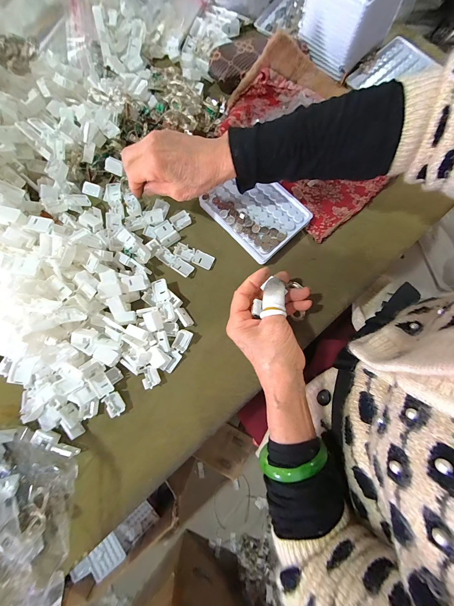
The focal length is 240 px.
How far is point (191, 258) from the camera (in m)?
0.335
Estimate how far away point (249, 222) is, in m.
0.326
